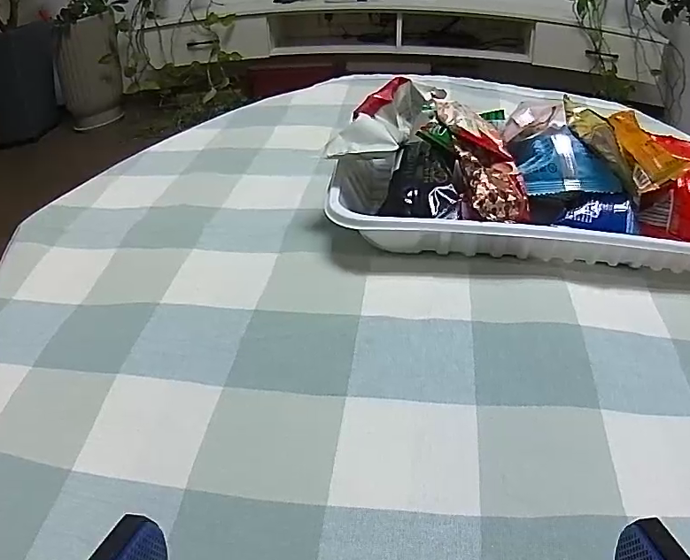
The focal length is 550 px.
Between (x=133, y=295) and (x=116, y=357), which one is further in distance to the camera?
(x=133, y=295)

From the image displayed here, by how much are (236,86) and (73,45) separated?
72.0 centimetres

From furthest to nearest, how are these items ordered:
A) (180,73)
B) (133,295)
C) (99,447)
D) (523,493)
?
(180,73) → (133,295) → (99,447) → (523,493)

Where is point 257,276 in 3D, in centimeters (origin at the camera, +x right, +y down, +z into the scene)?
(-4.8, -0.3, 29.9)

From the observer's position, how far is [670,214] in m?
0.306

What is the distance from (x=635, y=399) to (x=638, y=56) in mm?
1993

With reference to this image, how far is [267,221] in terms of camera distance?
350 mm

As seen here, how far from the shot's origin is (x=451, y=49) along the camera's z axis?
76.04 inches

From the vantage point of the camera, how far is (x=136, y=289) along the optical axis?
0.296 meters

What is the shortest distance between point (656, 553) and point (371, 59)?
2.180m

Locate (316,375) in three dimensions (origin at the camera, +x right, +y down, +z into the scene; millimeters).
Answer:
(-12, 41, 235)

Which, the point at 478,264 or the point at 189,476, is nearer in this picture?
the point at 189,476

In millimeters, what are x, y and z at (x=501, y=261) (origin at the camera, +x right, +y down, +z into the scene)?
(89, -12, 304)

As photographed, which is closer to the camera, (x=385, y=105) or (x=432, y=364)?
(x=432, y=364)

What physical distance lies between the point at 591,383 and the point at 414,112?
0.800 feet

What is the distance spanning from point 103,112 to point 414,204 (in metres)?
2.201

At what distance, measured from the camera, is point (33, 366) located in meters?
0.248

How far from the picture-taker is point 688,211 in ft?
0.986

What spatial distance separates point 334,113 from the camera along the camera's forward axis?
520 mm

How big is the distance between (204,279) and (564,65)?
1.916 meters

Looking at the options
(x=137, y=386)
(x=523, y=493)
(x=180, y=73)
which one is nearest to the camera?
(x=523, y=493)

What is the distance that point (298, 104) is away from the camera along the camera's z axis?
55.0cm

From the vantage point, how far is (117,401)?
226 millimetres
